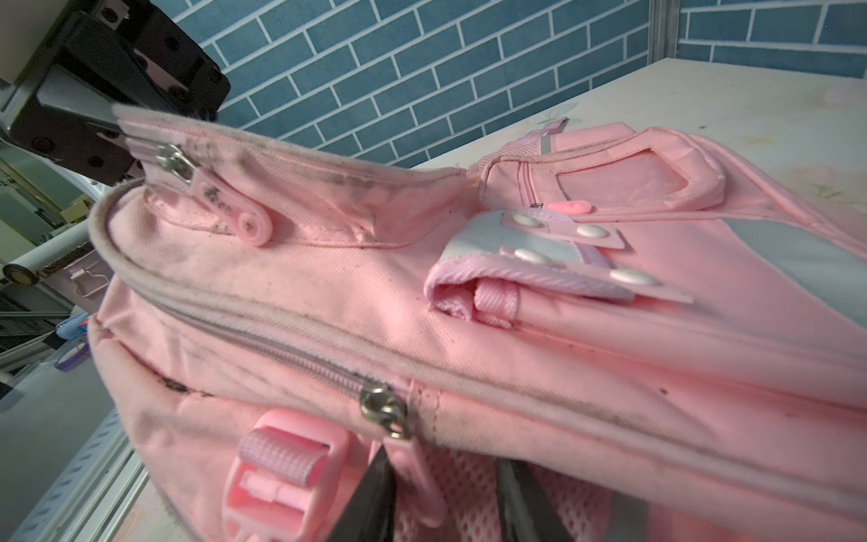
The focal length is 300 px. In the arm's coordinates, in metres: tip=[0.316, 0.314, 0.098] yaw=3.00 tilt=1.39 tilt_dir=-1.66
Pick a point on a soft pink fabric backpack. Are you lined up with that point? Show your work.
Soft pink fabric backpack: pixel (594, 307)
Where the gripper would land if lowered vertically: (437, 458)
Gap right in the picture: about 0.057 m
Gap up in the picture: about 0.024 m
Picture right, in the arm's axes = (cos(yaw), sin(yaw)) = (cos(3.00), sin(3.00)) = (-0.990, 0.141)
Picture up, in the arm's axes = (-sin(yaw), cos(yaw)) = (-0.141, -0.990)
Move = gap right * picture right + gap up * picture up = 0.057 * (-0.990, 0.141) + 0.024 * (-0.141, -0.990) = (-0.060, -0.016) m
New position = tip + move = (0.316, 0.314) + (-0.060, -0.016) = (0.256, 0.298) m
Distance to move = sqrt((-0.060)^2 + (-0.016)^2) = 0.062 m
Lined up (within 0.02 m)? 0.062 >= 0.02, so no
